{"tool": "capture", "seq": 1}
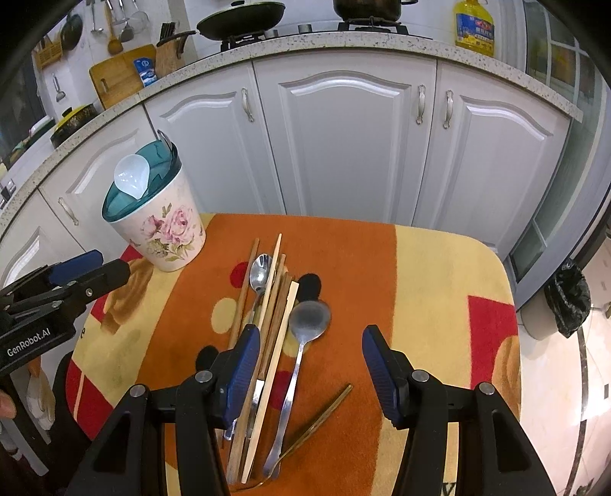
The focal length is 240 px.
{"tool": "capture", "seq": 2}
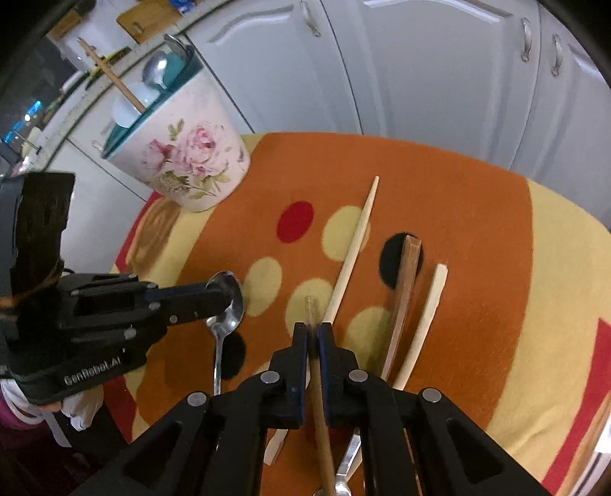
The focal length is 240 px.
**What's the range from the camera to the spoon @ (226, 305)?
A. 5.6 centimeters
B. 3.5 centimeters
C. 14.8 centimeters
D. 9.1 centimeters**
C

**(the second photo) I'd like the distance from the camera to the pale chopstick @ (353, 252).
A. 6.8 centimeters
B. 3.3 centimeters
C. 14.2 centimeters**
C

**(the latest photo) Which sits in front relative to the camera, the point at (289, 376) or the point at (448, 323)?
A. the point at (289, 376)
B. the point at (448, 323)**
A

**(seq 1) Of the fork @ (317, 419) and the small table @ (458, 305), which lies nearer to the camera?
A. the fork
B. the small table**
A

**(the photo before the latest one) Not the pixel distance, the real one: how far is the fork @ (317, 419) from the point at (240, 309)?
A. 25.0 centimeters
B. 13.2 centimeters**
B

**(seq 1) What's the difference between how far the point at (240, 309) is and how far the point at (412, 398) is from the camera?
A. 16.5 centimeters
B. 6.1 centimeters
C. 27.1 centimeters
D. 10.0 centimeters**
A

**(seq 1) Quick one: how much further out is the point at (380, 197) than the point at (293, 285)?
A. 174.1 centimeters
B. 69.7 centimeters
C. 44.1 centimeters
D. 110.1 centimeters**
C

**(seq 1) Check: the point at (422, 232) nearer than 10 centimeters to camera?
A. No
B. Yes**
A

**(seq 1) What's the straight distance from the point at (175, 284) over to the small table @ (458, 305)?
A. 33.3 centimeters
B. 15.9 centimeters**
A

